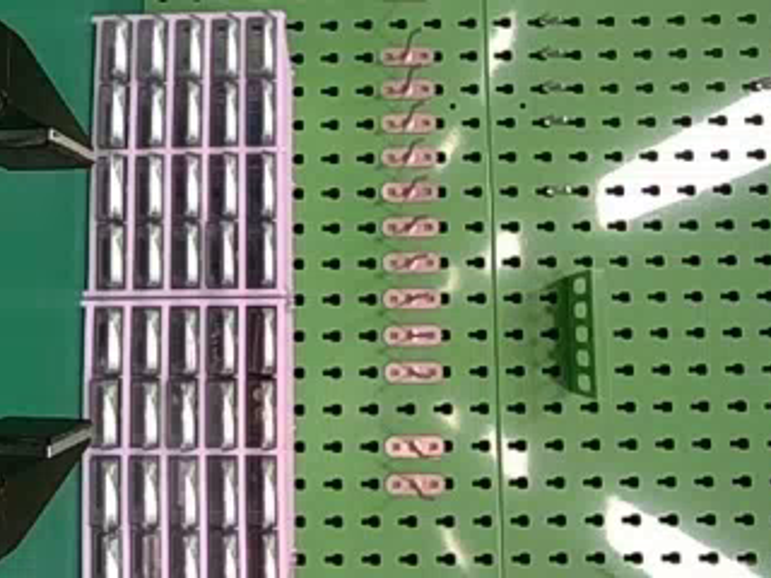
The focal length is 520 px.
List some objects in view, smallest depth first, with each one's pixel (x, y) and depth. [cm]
1. silver metal part: [184, 420]; 55.7 cm
2. silver metal part: [145, 494]; 55.8 cm
3. silver metal part: [184, 506]; 55.9 cm
4. silver metal part: [107, 485]; 56.0 cm
5. silver metal part: [145, 403]; 56.2 cm
6. silver metal part: [107, 393]; 56.2 cm
7. silver metal part: [261, 328]; 56.6 cm
8. silver metal part: [222, 323]; 56.8 cm
9. silver metal part: [109, 321]; 57.1 cm
10. silver metal part: [145, 321]; 57.3 cm
11. silver metal part: [184, 323]; 57.3 cm
12. silver metal part: [112, 237]; 57.7 cm
13. silver metal part: [112, 174]; 57.7 cm
14. silver metal part: [150, 234]; 57.9 cm
15. silver metal part: [114, 99]; 58.0 cm
16. silver metal part: [150, 169]; 58.2 cm
17. silver metal part: [116, 39]; 58.6 cm
18. silver metal part: [152, 95]; 58.7 cm
19. silver metal part: [150, 32]; 59.1 cm

